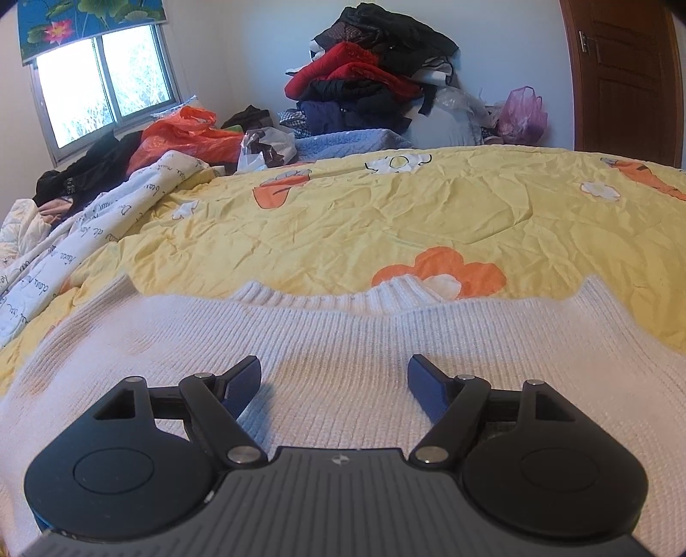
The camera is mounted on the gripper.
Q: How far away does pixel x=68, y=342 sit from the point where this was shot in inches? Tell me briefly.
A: The depth is 8.4 in.
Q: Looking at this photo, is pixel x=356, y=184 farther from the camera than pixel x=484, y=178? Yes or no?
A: yes
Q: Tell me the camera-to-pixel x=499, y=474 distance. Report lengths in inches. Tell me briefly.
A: The camera is 1.9 in from pixel x=499, y=474.
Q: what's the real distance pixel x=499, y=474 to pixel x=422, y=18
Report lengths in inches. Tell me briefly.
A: About 90.0 in.
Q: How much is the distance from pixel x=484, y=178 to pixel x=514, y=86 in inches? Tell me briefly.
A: Roughly 72.9 in.
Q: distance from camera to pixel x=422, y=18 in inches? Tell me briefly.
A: Approximately 56.8 in.
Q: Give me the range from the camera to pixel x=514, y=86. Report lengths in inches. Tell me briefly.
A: 58.1 in or so.
